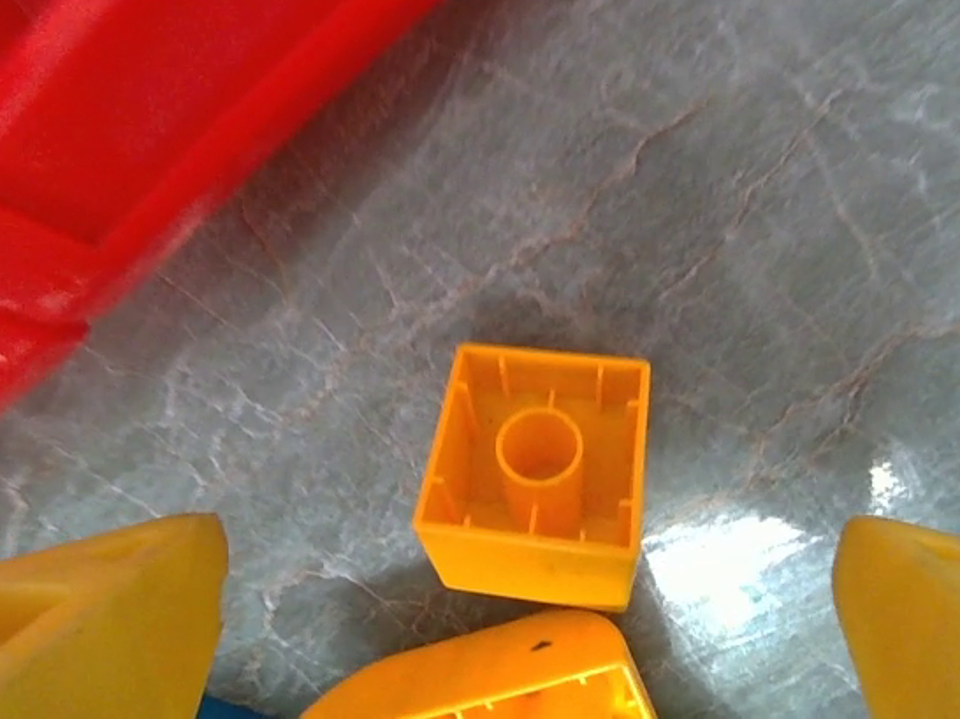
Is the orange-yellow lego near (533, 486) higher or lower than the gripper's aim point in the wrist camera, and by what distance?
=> up by 0.3 cm
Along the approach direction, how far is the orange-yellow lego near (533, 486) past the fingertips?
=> 0.9 cm
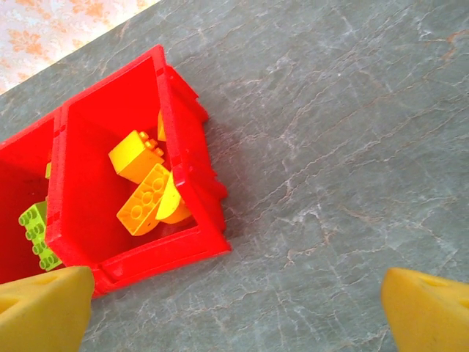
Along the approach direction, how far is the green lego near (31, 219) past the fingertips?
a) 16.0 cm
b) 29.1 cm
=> a) 16.0 cm
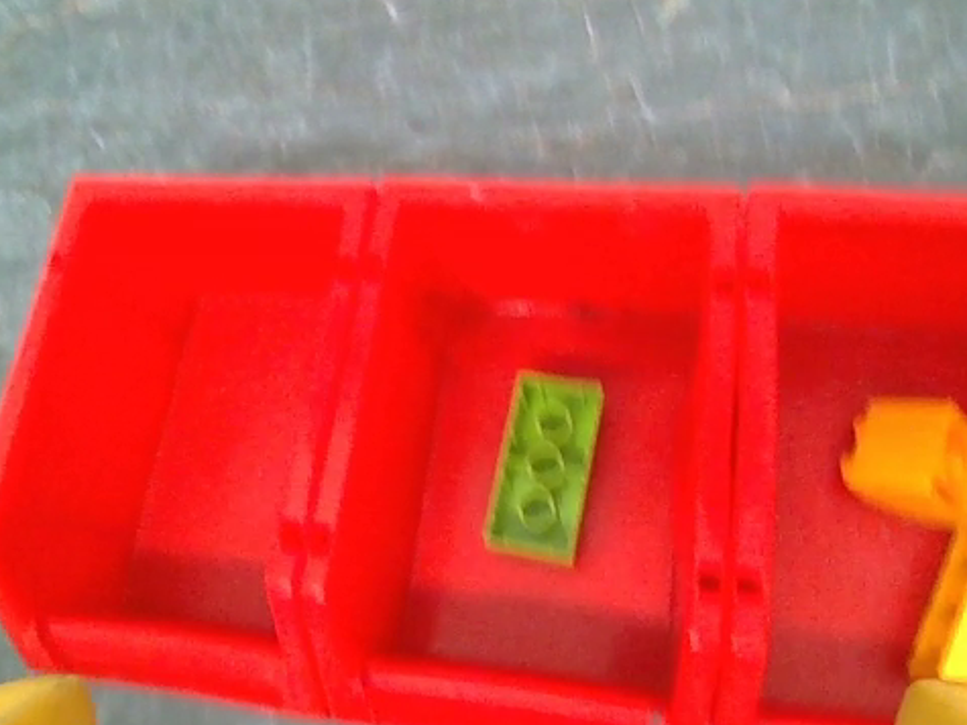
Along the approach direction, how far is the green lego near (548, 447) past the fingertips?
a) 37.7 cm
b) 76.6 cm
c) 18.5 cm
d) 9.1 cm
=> c) 18.5 cm
